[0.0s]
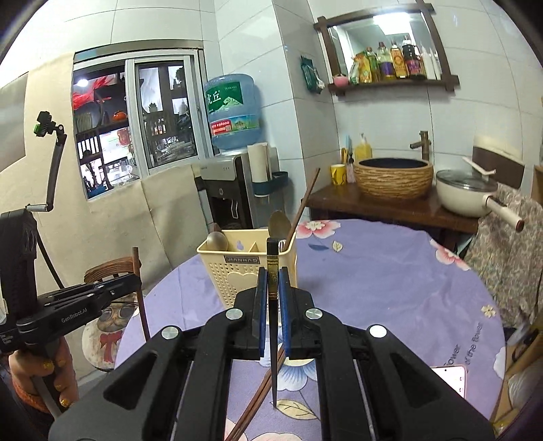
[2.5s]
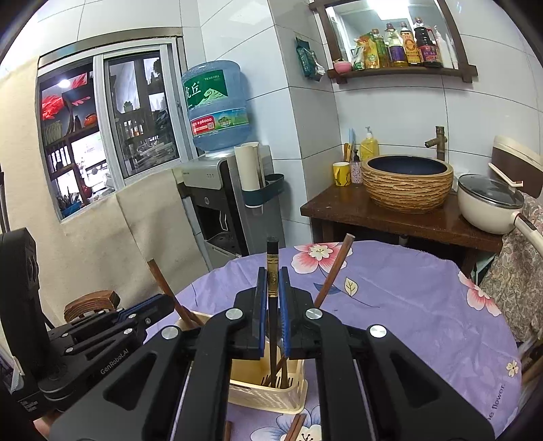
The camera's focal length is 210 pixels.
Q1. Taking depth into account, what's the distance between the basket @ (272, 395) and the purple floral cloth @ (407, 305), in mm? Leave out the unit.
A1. 304

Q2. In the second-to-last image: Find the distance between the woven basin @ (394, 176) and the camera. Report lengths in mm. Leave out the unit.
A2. 662

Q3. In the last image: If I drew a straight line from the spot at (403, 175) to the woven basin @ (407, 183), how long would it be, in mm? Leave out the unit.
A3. 28

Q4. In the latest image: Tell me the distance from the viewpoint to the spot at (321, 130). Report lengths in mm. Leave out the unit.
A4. 880

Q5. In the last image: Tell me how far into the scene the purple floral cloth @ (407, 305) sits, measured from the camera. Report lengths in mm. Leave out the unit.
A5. 305

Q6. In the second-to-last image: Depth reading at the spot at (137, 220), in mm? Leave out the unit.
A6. 887

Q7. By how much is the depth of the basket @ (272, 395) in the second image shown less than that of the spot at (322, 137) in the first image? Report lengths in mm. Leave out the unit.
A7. 907

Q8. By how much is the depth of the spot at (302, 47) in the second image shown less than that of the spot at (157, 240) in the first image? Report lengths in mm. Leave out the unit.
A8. 313

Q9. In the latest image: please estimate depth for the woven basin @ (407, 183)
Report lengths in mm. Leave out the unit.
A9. 531

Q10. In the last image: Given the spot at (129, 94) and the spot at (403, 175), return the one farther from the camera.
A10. spot at (129, 94)

